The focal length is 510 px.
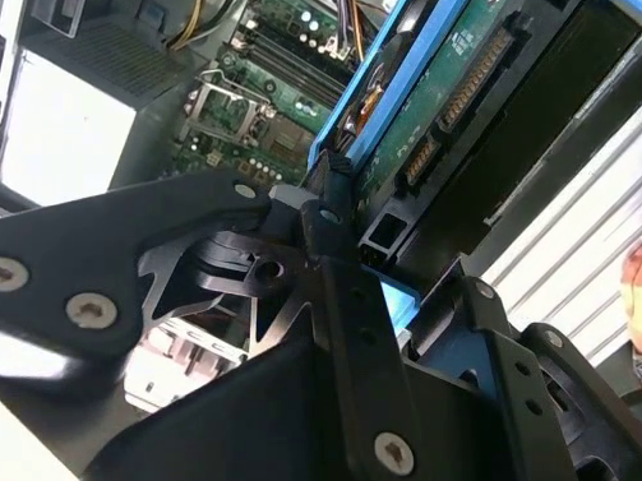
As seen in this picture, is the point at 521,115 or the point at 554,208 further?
the point at 554,208

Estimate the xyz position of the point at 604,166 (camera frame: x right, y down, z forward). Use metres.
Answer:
(0.272, -0.071, 0.470)

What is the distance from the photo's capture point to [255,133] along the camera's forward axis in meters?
0.483

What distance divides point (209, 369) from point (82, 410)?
24.87 inches

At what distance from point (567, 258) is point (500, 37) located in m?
0.486

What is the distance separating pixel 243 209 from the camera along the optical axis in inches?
4.12

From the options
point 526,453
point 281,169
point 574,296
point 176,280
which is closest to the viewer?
point 526,453

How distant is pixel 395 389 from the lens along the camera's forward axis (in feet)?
0.242

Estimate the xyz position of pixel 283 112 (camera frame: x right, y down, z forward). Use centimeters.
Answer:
(-3.4, -11.8, 47.0)

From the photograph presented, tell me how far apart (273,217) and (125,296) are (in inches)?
1.93

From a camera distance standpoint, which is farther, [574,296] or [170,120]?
[574,296]

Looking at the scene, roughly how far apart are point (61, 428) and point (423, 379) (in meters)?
0.055

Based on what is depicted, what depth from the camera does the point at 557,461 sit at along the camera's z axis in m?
0.074

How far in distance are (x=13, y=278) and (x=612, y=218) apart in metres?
0.545

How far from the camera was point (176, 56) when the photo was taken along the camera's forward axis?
1.433ft

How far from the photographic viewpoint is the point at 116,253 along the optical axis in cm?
7.9

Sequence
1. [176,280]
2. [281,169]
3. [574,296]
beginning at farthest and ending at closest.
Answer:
1. [574,296]
2. [281,169]
3. [176,280]

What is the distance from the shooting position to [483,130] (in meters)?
0.110

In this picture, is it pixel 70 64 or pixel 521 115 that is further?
pixel 70 64

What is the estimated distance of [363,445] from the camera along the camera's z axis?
0.207ft

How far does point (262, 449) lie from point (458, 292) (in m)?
0.071

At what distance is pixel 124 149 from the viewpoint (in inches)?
14.16

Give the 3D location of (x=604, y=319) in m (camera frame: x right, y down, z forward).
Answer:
(0.324, 0.091, 0.562)
